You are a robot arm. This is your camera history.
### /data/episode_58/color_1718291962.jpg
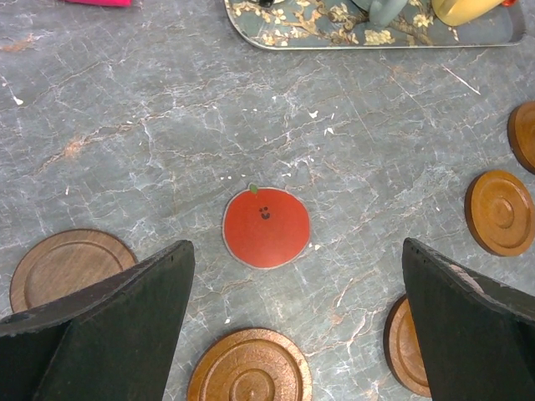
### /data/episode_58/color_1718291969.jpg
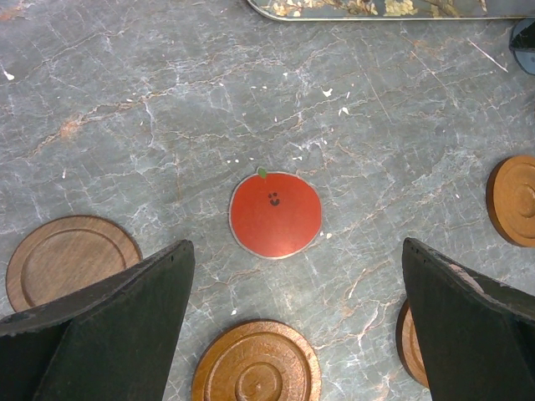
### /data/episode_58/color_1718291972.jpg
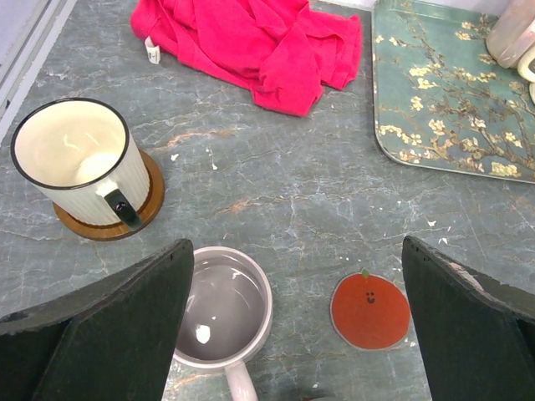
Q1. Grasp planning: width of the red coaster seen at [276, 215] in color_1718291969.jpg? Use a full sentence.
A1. The red coaster seen at [276, 215] in color_1718291969.jpg is approximately 8.8 cm in width.

